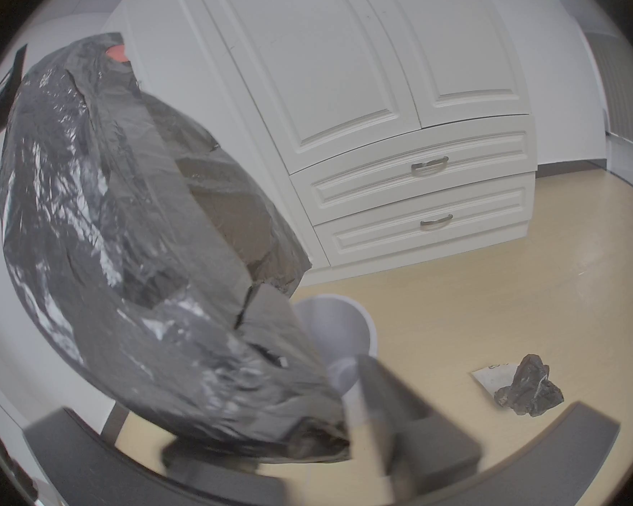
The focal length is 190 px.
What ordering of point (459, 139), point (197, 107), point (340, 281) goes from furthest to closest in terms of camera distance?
point (340, 281)
point (197, 107)
point (459, 139)

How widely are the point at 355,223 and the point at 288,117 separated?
37.6 centimetres

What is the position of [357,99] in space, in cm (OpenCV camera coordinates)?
(10.5, -39.8, 39.7)

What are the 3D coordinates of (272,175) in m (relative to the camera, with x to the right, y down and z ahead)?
(-0.137, -0.243, 0.556)

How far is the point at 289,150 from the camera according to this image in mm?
504

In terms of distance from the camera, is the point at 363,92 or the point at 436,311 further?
the point at 436,311

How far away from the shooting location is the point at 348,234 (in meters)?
0.63

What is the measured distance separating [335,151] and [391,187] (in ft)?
0.62

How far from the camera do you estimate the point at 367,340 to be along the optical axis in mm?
299

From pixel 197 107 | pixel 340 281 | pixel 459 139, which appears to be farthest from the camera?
pixel 340 281

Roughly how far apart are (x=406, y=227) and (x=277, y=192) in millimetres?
434

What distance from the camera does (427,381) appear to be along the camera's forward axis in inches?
12.79

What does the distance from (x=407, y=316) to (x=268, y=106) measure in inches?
28.27

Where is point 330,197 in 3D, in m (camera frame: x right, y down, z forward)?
(0.043, -0.171, 0.564)

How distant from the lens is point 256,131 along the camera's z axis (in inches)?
19.02

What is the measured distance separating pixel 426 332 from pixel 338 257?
0.39 metres

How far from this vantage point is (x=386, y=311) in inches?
21.24

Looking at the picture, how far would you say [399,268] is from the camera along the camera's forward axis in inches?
26.42

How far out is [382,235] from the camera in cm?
60.5

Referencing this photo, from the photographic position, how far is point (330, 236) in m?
0.64

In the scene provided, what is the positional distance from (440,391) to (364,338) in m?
0.23

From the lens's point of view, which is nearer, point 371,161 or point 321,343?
point 321,343

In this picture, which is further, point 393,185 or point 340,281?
point 340,281
